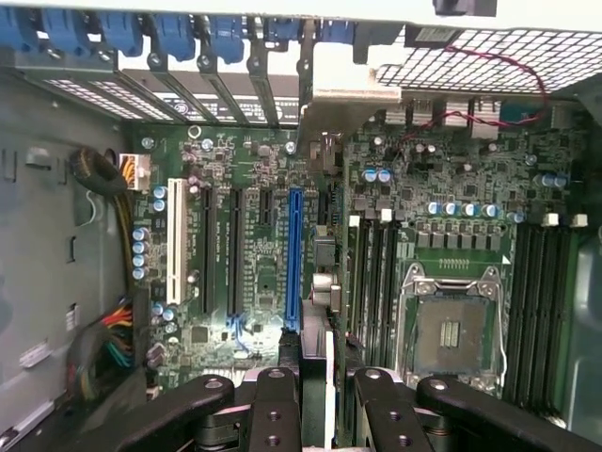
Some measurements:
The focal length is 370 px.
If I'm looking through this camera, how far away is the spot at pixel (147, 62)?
Approximately 0.149 meters.
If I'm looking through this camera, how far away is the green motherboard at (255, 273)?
Approximately 0.265 meters.
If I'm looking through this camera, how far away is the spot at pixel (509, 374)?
Approximately 0.270 meters.
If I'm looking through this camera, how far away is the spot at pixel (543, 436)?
Approximately 0.079 meters.
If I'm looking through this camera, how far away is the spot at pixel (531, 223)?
Approximately 0.253 meters.
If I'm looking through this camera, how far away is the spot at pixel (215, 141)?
Approximately 0.258 meters.
